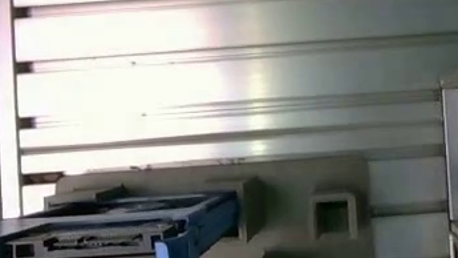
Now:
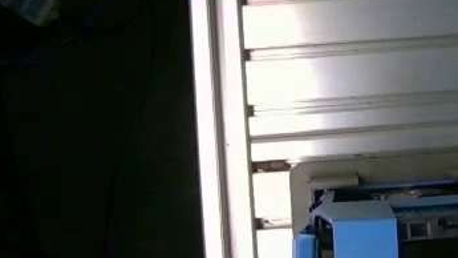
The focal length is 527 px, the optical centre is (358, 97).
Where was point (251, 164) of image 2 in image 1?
[22, 176]
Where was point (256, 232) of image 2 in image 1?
hidden
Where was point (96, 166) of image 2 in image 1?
hidden
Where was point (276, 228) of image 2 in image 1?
hidden
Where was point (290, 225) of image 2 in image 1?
hidden
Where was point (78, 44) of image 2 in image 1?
hidden
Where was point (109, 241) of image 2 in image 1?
hidden
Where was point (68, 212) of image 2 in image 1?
out of view
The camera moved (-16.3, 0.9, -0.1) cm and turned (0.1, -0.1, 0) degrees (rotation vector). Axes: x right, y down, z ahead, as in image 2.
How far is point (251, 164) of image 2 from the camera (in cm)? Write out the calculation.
In image 1: (22, 176)
Lens distortion: small
With the camera's turn undone = (22, 176) rotated by (-0.1, 0.1, 0) degrees = (23, 177)
Shift in x = 23 − 251 = -228 px
Pixels from centre = 23 − 358 = -335 px
Depth = (focal length × move right − pixels from centre × move ahead) ÷ shift = (527 × (-16.3) − (-335) × (-0.1)) ÷ (-228) = (-8590.1 − 33.5) ÷ (-228) = -8623.6 ÷ (-228) = 37.8 cm
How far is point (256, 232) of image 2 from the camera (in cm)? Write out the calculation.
In image 1: hidden, so can't triangulate
Depth ≈ 37.0 cm
